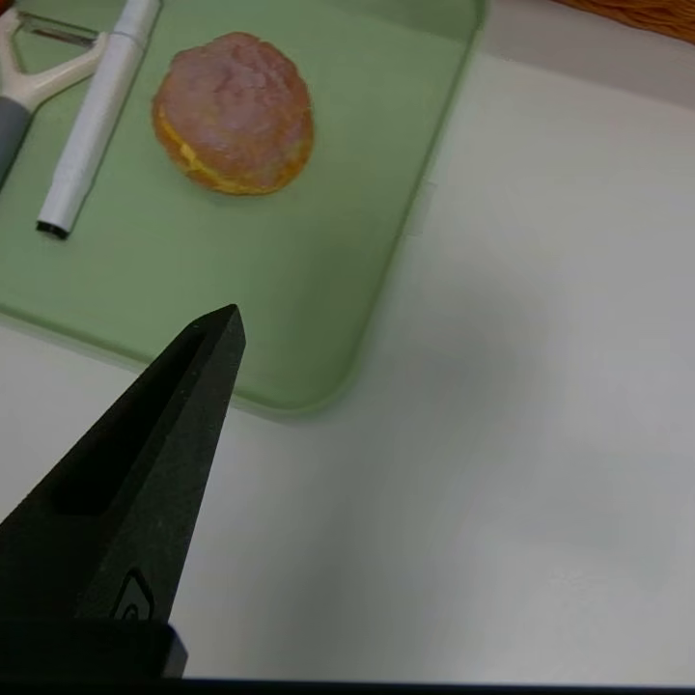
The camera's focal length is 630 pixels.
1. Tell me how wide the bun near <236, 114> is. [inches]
To grasp the bun near <236, 114>, the gripper must open about 2.9 inches.
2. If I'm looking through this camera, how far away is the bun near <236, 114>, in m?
The bun near <236, 114> sits 0.281 metres from the camera.
